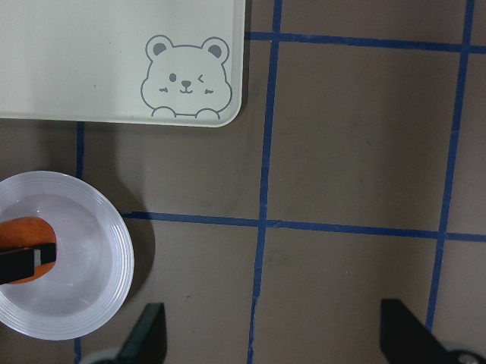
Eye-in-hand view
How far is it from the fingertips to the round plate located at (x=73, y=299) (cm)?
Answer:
roughly 40.4 cm
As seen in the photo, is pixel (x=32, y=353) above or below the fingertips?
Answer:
below
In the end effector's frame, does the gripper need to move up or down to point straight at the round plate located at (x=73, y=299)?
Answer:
down
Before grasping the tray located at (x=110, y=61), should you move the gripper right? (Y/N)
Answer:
N
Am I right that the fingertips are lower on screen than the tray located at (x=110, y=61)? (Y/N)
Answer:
Y
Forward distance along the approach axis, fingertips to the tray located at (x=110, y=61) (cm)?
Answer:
roughly 30.4 cm
